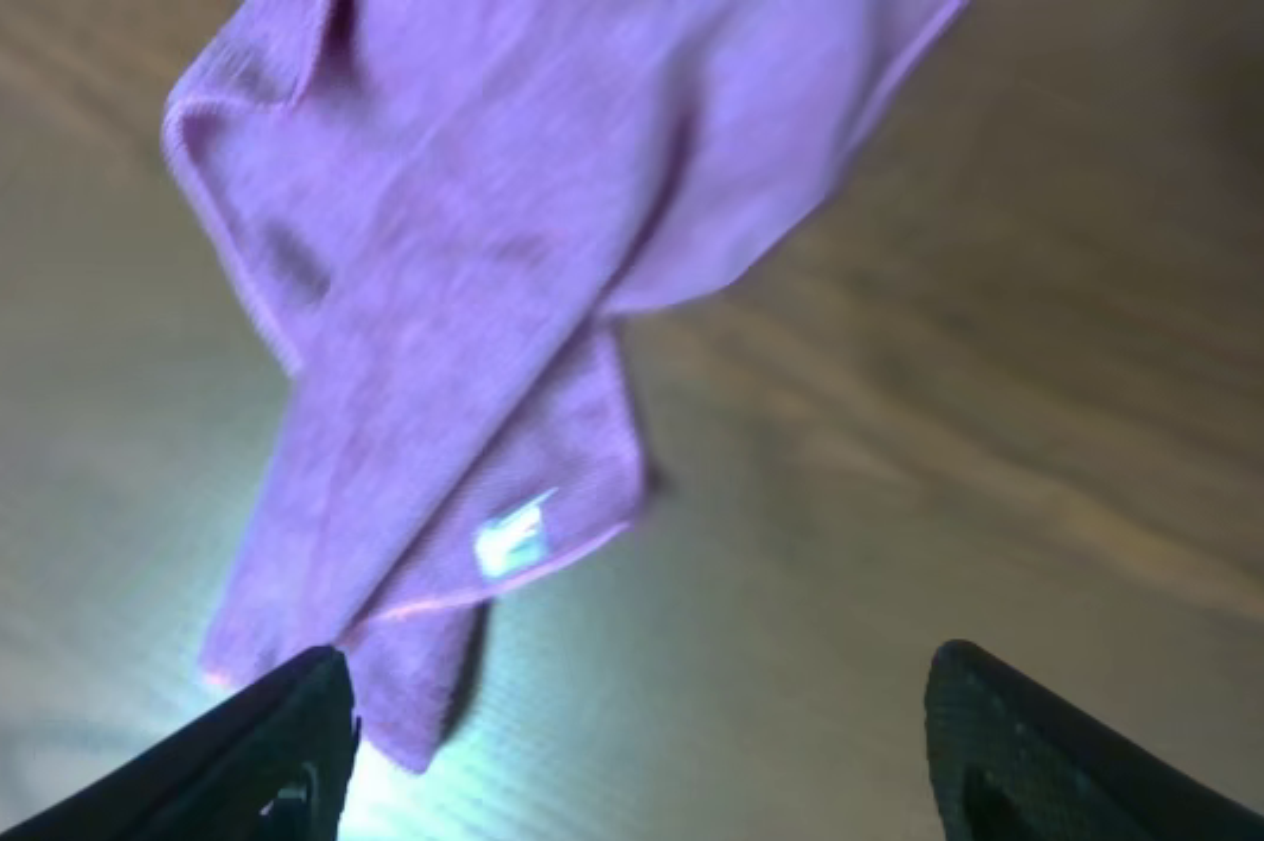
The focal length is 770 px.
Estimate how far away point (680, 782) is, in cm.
25.3
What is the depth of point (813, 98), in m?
0.232
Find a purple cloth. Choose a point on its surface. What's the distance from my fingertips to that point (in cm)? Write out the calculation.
Where the fingertips would meet: pixel (625, 707), depth ≈ 9.5 cm
Purple cloth: pixel (483, 174), depth ≈ 24.8 cm
Ahead = object depth − fingertip depth = 24.8 − 9.5 = 15.3 cm
Right of the fingertips ≈ -4.6 cm
Down from the fingertips ≈ -11.5 cm
Total distance = √(ahead² + right² + down²) = √(15.3² + (-4.6)² + (-11.5)²) = 19.7 cm
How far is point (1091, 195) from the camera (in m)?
0.229
